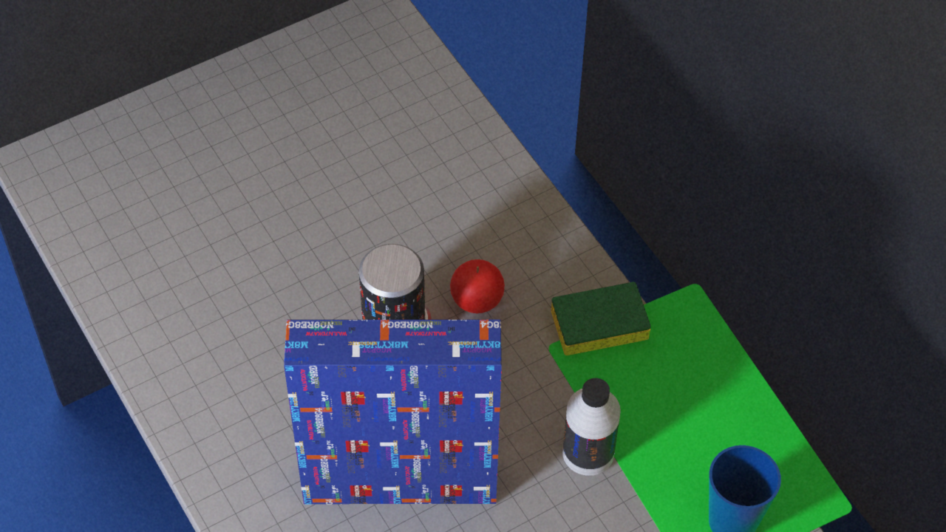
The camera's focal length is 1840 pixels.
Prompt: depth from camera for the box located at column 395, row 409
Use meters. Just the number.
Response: 1.91

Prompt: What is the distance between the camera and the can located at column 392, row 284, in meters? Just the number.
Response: 2.08

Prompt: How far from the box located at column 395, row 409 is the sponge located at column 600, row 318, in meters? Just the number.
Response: 0.37

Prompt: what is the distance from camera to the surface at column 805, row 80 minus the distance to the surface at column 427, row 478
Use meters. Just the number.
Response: 0.35

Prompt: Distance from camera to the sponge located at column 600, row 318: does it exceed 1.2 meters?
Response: Yes.

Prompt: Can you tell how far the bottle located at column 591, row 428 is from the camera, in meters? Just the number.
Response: 2.02

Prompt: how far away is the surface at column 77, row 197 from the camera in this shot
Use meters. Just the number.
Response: 2.32

